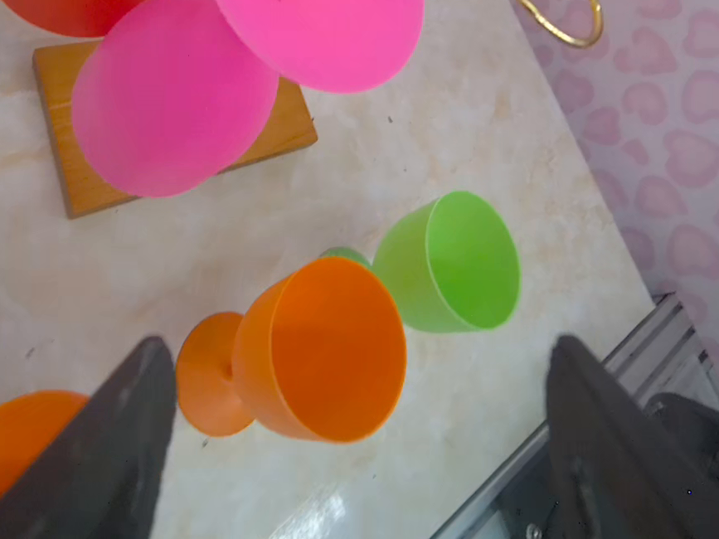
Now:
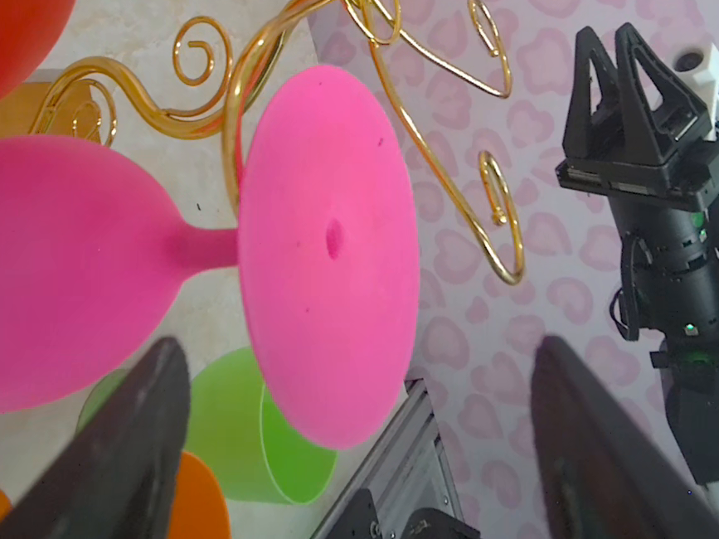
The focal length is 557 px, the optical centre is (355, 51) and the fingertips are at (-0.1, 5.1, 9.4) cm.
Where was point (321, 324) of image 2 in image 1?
[310, 17]
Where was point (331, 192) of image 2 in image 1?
out of view
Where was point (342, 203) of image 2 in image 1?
out of view
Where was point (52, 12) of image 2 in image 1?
out of view
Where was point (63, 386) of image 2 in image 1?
[221, 143]
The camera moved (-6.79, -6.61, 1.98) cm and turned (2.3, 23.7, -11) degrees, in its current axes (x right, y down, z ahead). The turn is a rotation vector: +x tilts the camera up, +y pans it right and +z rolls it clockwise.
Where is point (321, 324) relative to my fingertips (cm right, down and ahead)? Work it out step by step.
Match in image 1: (310, 17)
Lens distortion: small
Corrected for the turn = (310, 17) rotated by (-2.3, -23.7, 11) degrees = (63, 3)
Parallax in y = 3 - 324 = -321 px
Pixels from centre = 3 - 51 = -48 px
Depth = (focal length × move down - pixels from centre × move ahead) / parallax = (557 × (-6.61) - (-48) × 1.98) / (-321) = (-3681.77 - (-95.04)) / (-321) = -3586.73 / (-321) = 11.2 cm
Right of the camera ≈ -0.7 cm
Down from the camera ≈ 5.1 cm
From the fingertips = (right, down, depth) - fingertips = (-0.7, 5.1, 11.2) - (-0.1, 5.1, 9.4) = (-0.6, 0.0, 1.8) cm
Between the fingers? no
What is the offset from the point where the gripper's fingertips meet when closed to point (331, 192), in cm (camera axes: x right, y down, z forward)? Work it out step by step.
Match in image 1: out of view, so can't triangulate
Depth ≈ 13.2 cm
Right of the camera ≈ -0.6 cm
Down from the camera ≈ 3.1 cm
From the fingertips = (right, down, depth) - fingertips = (-0.6, 3.1, 13.2) - (-0.1, 5.1, 9.4) = (-0.5, -2.0, 3.8) cm
Between the fingers? no
